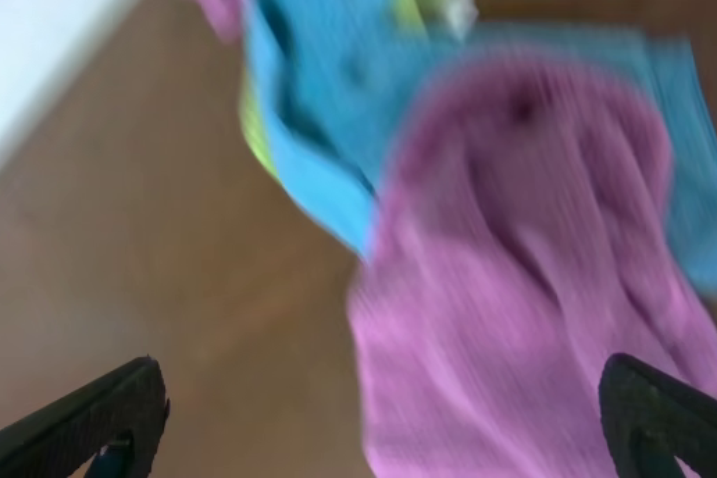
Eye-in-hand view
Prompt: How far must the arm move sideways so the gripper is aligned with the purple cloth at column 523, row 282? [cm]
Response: Right by 5.6 centimetres

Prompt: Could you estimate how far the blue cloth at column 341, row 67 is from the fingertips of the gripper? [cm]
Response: Around 17.8 centimetres

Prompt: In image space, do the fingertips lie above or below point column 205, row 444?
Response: Above

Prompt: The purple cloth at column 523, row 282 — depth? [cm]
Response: Around 17.1 centimetres

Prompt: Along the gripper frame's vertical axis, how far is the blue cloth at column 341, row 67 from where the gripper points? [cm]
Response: Up by 4.9 centimetres

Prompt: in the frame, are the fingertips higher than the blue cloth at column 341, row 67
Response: No

